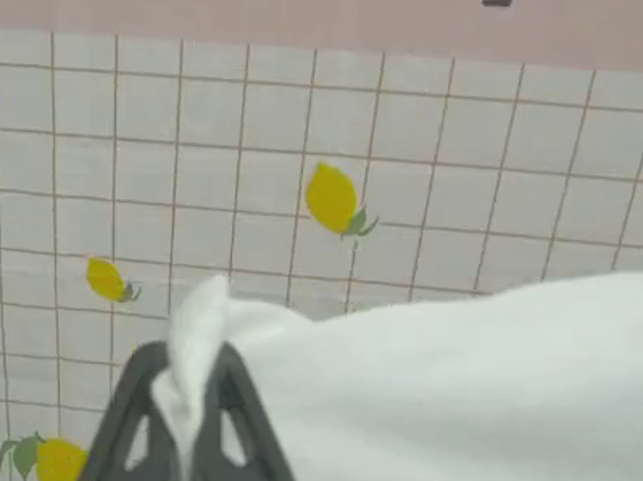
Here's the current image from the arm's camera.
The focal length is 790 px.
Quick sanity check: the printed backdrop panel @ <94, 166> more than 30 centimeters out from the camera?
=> yes
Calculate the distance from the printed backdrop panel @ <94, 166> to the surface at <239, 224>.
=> approximately 12.5 centimeters
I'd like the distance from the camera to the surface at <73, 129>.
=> approximately 60.1 centimeters
